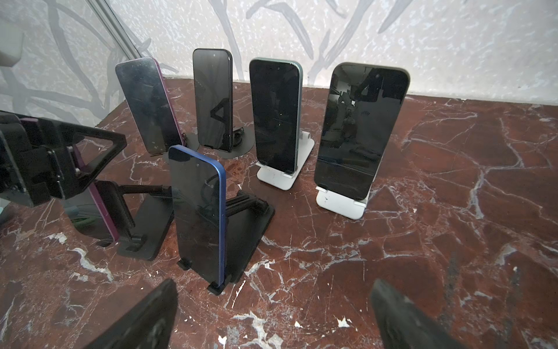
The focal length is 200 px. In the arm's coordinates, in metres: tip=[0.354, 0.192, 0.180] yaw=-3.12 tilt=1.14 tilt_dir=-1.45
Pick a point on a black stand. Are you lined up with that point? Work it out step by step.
Black stand: pixel (144, 224)
Where the gripper would land if lowered straight down: (303, 319)
Error right in the image ≈ -0.253 m
Error up in the image ≈ 0.123 m
Image right, in the arm's axes = (cos(yaw), sin(yaw)) = (cos(-3.12), sin(-3.12)) = (-1.000, -0.022)
Image up, in the arm's axes = (-sin(yaw), cos(yaw)) = (0.022, -1.000)
Move = error right × image right + error up × image up = -0.253 × (-1.000, -0.022) + 0.123 × (0.022, -1.000) = (0.256, -0.117) m
Target = tip + move = (0.354, 0.192) + (0.256, -0.117) = (0.610, 0.075) m
Distance to move = √(0.256² + (-0.117)²) = 0.281 m
Lined up (within 0.02 m)? 0.281 ≥ 0.02, so no
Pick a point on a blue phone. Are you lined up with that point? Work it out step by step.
Blue phone: pixel (198, 212)
Where the gripper would land if lowered straight down: (303, 319)
Error right in the image ≈ -0.089 m
Error up in the image ≈ 0.077 m
Image right, in the arm's axes = (cos(yaw), sin(yaw)) = (cos(-3.12), sin(-3.12)) = (-1.000, -0.022)
Image up, in the arm's axes = (-sin(yaw), cos(yaw)) = (0.022, -1.000)
Move = error right × image right + error up × image up = -0.089 × (-1.000, -0.022) + 0.077 × (0.022, -1.000) = (0.091, -0.075) m
Target = tip + move = (0.354, 0.192) + (0.091, -0.075) = (0.445, 0.117) m
Distance to move = √(0.091² + (-0.075)²) = 0.118 m
Lined up (within 0.02 m)? 0.118 ≥ 0.02, so no
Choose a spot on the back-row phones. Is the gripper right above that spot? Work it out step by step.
Back-row phones: pixel (277, 115)
Where the gripper would land if lowered straight down: (303, 319)
Error right in the image ≈ -0.008 m
Error up in the image ≈ 0.202 m
Image right, in the arm's axes = (cos(yaw), sin(yaw)) = (cos(-3.12), sin(-3.12)) = (-1.000, -0.022)
Image up, in the arm's axes = (-sin(yaw), cos(yaw)) = (0.022, -1.000)
Move = error right × image right + error up × image up = -0.008 × (-1.000, -0.022) + 0.202 × (0.022, -1.000) = (0.012, -0.202) m
Target = tip + move = (0.354, 0.192) + (0.012, -0.202) = (0.366, -0.010) m
Distance to move = √(0.012² + (-0.202)²) = 0.202 m
Lined up (within 0.02 m)? 0.202 ≥ 0.02, so no
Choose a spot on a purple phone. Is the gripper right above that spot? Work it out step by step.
Purple phone: pixel (91, 217)
Where the gripper would land if lowered straight down: (303, 319)
Error right in the image ≈ -0.233 m
Error up in the image ≈ 0.086 m
Image right, in the arm's axes = (cos(yaw), sin(yaw)) = (cos(-3.12), sin(-3.12)) = (-1.000, -0.022)
Image up, in the arm's axes = (-sin(yaw), cos(yaw)) = (0.022, -1.000)
Move = error right × image right + error up × image up = -0.233 × (-1.000, -0.022) + 0.086 × (0.022, -1.000) = (0.235, -0.081) m
Target = tip + move = (0.354, 0.192) + (0.235, -0.081) = (0.589, 0.111) m
Distance to move = √(0.235² + (-0.081)²) = 0.249 m
Lined up (within 0.02 m)? 0.249 ≥ 0.02, so no
